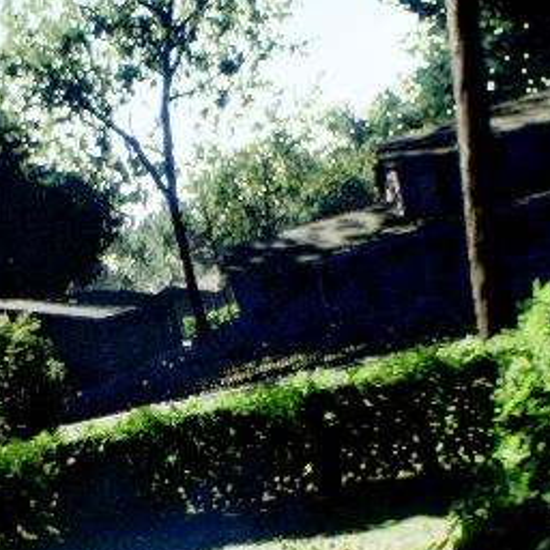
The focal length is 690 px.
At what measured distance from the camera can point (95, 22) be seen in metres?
42.6

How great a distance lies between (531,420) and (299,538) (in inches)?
266

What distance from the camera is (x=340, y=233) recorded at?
43056mm

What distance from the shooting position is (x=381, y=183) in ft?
167

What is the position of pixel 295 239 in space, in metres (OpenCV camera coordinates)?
(0.98, -1.86, 44.38)

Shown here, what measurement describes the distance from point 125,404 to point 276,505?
2177 centimetres

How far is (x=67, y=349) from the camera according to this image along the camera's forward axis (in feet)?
114

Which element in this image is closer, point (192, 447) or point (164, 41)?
point (192, 447)

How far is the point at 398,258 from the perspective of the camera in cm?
4084

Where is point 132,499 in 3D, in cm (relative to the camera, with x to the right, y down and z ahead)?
(-274, 433, 1261)

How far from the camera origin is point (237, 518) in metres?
12.4

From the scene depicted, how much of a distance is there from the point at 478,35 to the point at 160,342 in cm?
3565

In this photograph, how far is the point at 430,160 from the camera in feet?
130

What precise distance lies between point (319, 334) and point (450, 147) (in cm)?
1305

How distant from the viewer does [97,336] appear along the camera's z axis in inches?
1429

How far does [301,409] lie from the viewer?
1291 cm

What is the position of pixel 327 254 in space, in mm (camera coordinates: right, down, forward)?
(2419, -757, 36649)

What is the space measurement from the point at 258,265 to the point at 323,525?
1221 inches

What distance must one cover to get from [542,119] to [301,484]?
102 feet
